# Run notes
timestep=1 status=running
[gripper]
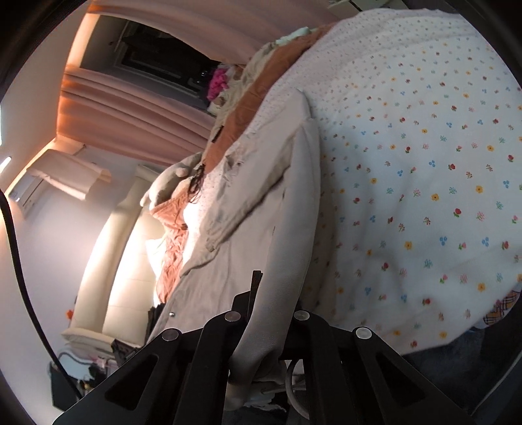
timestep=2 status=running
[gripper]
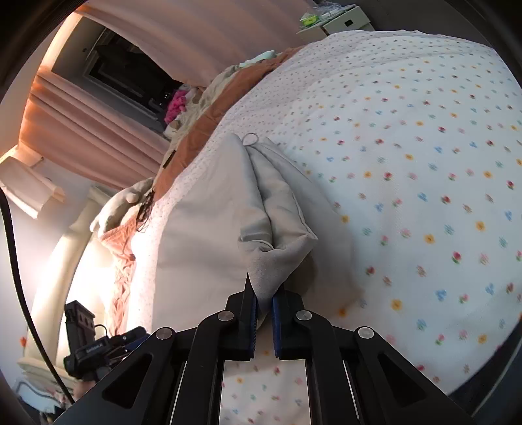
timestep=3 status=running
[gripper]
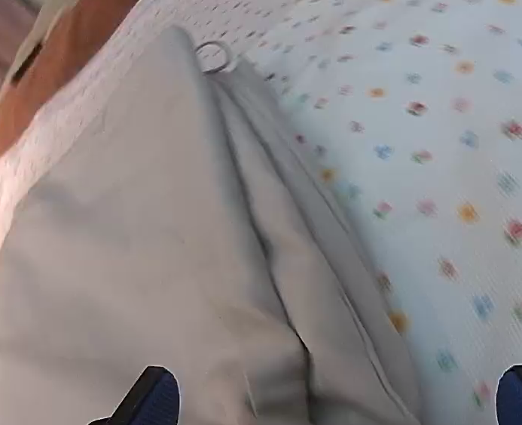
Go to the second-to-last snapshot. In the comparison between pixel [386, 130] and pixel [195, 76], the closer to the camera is pixel [386, 130].
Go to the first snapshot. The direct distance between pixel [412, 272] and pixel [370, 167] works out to 126 mm.
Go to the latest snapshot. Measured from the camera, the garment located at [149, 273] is 232 mm away.
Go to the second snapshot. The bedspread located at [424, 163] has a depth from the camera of 123 mm.
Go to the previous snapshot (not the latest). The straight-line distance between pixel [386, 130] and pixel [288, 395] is 265 mm.
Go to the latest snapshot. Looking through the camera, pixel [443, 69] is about 205 mm away.
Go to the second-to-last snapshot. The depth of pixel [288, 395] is 125 mm.
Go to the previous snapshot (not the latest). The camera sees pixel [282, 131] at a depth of 325 mm.
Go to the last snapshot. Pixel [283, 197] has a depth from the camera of 197 mm.
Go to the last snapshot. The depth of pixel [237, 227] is 197 mm.
